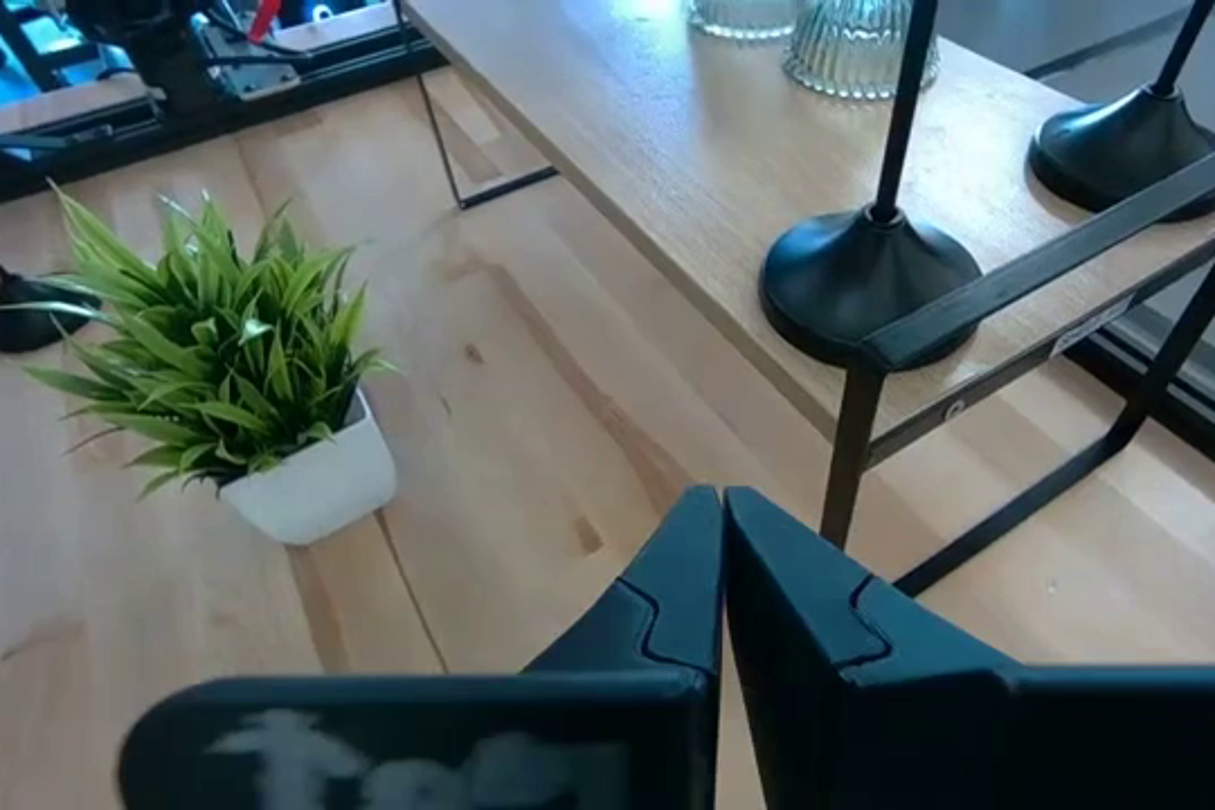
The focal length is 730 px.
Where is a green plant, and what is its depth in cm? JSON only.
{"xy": [226, 370], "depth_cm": 26.4}
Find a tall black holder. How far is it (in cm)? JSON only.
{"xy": [860, 266], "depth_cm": 21.0}
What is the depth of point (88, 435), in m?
0.40
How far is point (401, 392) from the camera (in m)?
0.41
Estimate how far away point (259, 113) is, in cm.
62.1
